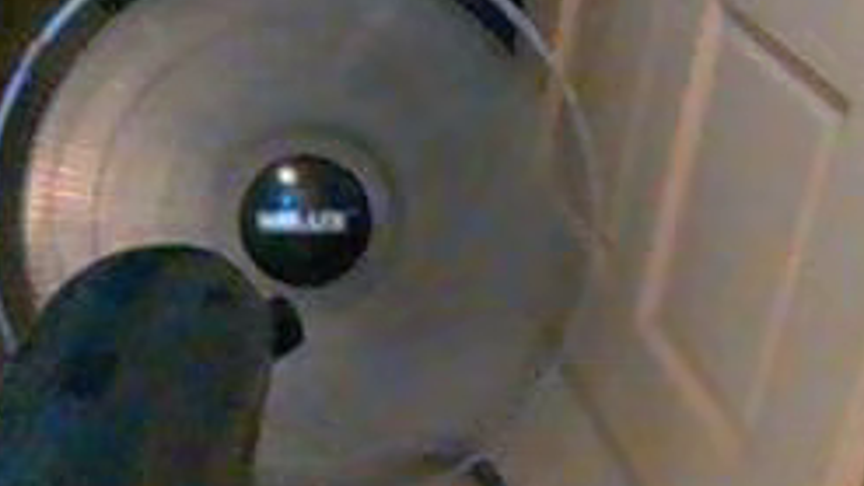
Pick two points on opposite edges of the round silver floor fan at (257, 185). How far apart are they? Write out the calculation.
Actual size: about 42.8 cm
Edges: (3, 94), (579, 302)
Size in pixels = sqrt((579 - 3)^2 + (302 - 94)^2) = 612 px
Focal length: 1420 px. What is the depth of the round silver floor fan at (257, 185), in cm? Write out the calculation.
Depth = focal length * actual size / size in pixels = 1420 * 42.8 / 612 = 99.3 cm
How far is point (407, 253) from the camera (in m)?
1.01
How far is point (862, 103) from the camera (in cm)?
95.4
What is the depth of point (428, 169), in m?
1.01
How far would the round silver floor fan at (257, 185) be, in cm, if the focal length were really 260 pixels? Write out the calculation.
Depth = focal length * actual size / size in pixels = 260 * 42.8 / 612 = 18.2 cm
